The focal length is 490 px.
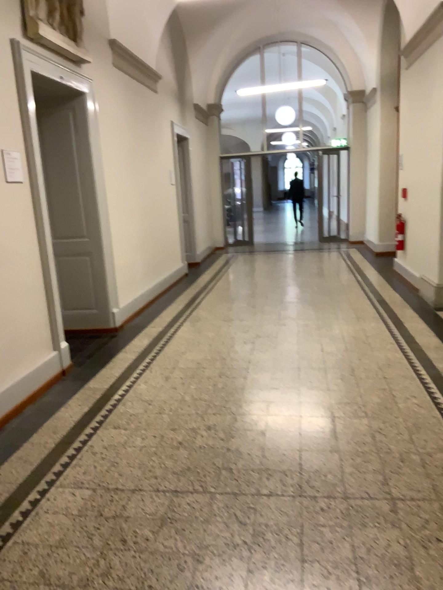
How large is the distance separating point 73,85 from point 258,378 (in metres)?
2.94

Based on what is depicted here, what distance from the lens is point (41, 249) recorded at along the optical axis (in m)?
3.71

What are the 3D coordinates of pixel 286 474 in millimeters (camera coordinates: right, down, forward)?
(314, 897, 2441)

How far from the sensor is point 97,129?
188 inches

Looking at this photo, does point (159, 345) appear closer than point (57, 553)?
No

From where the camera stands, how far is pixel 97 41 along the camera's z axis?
15.3 ft

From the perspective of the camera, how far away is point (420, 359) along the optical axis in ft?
12.7

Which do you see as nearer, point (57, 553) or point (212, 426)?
point (57, 553)

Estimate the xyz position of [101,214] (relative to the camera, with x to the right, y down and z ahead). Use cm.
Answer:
(-120, -79, 492)

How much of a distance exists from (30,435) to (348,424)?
6.26 ft

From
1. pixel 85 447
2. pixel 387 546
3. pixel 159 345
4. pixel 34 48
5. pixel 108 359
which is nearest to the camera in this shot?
pixel 387 546

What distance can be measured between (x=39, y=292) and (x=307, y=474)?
234 cm

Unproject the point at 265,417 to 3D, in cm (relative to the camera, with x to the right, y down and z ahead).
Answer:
(27, 77, 306)

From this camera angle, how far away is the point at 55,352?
382cm

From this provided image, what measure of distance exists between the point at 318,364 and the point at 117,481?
1.94 m

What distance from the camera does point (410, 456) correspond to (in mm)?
2529

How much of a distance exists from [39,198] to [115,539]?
2571 mm

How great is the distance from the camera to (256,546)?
1974 millimetres

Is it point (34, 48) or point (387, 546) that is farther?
point (34, 48)

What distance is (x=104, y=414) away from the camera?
320cm

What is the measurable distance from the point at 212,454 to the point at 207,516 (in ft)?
1.67

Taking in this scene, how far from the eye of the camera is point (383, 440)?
2701 mm

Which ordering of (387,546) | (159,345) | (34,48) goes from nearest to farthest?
(387,546)
(34,48)
(159,345)
